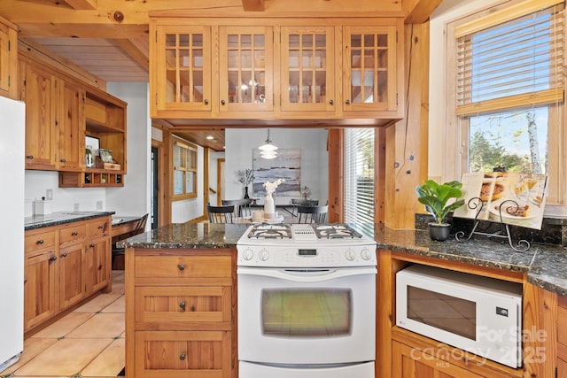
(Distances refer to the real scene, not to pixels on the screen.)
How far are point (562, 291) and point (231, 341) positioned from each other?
4.95 feet

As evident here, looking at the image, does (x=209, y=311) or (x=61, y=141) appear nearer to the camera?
(x=209, y=311)

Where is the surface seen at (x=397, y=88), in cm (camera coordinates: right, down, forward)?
(76, -67, 194)

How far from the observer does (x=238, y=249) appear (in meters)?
1.61

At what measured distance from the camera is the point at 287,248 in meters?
1.59

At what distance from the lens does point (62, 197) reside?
10.7 feet

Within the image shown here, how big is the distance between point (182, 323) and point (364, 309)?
104 centimetres

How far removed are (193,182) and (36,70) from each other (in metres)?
6.20

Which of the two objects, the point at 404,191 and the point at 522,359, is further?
the point at 404,191

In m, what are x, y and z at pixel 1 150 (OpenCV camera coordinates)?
(-1.77, -0.24, 1.83)

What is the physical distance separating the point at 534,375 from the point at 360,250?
0.82 metres

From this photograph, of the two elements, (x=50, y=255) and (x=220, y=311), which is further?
(x=50, y=255)

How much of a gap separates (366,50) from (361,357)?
1.89m

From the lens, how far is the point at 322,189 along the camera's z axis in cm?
611

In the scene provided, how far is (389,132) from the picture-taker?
219cm

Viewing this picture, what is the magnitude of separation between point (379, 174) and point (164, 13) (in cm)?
196

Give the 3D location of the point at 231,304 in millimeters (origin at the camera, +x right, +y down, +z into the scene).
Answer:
(-297, 661, 1669)

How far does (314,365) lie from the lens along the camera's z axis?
159 cm

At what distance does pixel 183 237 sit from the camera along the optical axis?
5.93 ft

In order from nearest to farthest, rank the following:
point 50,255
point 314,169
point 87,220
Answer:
point 50,255 → point 87,220 → point 314,169

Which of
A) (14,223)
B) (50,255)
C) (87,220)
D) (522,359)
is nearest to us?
(522,359)

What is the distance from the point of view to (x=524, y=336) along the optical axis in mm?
1175

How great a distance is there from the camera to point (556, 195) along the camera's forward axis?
1610 mm
